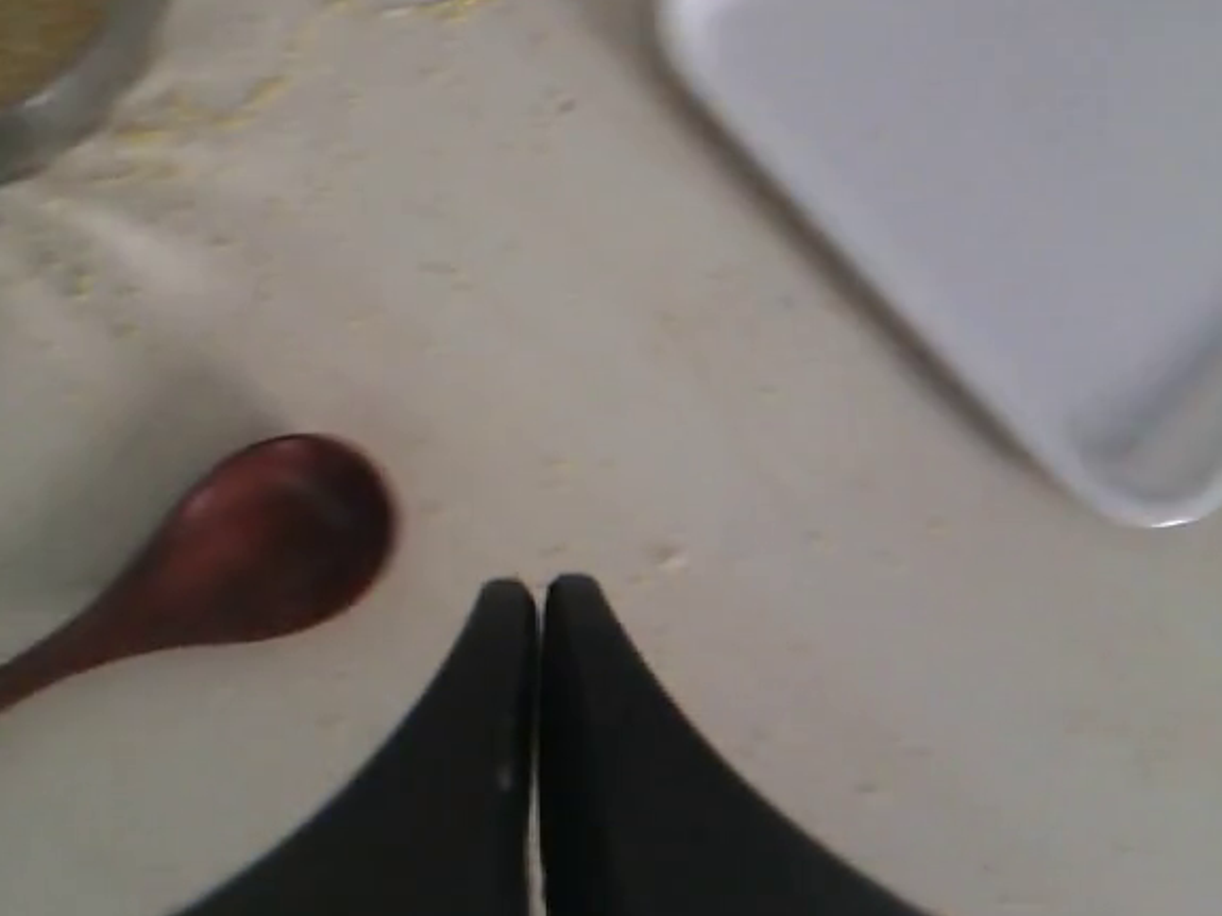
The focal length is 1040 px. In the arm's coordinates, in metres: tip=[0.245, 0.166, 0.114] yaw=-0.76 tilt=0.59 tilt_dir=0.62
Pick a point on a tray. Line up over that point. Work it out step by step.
Tray: pixel (976, 185)
Going straight down, the gripper lands at: (465, 629)
Error right in the picture ~ 0.140 m
Error up in the picture ~ 0.122 m
Picture right, in the arm's axes = (cos(yaw), sin(yaw)) = (cos(-0.76), sin(-0.76)) = (0.725, -0.689)
Picture up, in the arm's axes = (-sin(yaw), cos(yaw)) = (0.689, 0.725)
Move = error right * picture right + error up * picture up = 0.140 * (0.725, -0.689) + 0.122 * (0.689, 0.725) = (0.186, -0.008) m
Target = tip + move = (0.245, 0.166) + (0.186, -0.008) = (0.431, 0.158) m
Length of the move = sqrt(0.186**2 + (-0.008)**2) = 0.186 m
Lined up before the move (within 0.02 m)? 0.186 >= 0.02, so no
